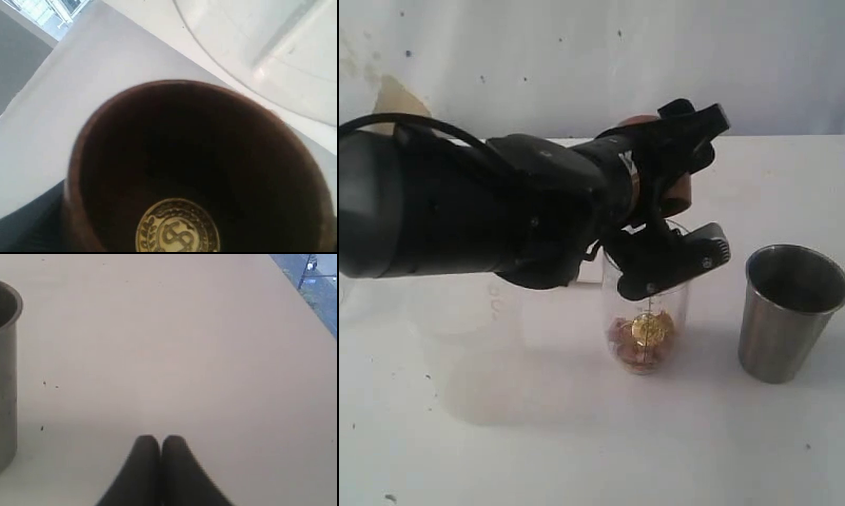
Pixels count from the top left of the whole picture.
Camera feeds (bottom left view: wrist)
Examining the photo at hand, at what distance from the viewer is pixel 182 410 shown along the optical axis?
1.254ft

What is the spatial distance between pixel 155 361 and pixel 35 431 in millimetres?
147

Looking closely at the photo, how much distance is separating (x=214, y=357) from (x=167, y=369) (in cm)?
5.8

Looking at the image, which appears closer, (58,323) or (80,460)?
(80,460)

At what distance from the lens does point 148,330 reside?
48.8cm

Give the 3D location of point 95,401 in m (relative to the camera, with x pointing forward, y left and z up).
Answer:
(0.380, 0.066, -0.020)

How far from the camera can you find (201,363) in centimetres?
44.5

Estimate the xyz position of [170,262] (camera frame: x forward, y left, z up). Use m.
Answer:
(0.653, -0.003, 0.182)

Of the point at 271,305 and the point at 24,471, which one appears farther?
the point at 271,305

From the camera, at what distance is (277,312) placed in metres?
0.554

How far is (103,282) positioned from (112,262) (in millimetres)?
71

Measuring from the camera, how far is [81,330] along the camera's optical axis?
47.4 cm

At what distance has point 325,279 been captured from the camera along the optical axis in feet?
7.047

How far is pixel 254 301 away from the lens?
570 mm

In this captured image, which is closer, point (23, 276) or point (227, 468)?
point (227, 468)

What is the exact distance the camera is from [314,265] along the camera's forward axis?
2171 millimetres

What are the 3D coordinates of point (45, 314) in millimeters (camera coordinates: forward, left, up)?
(494, 145, 78)

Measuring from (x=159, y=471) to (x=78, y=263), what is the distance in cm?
56.7

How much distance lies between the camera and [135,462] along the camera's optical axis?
0.103 meters

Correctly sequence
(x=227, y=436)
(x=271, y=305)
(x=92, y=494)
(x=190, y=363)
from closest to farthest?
(x=92, y=494) < (x=227, y=436) < (x=190, y=363) < (x=271, y=305)

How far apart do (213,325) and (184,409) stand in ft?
0.533

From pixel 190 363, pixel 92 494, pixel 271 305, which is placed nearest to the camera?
pixel 92 494

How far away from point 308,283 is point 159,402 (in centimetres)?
196.1
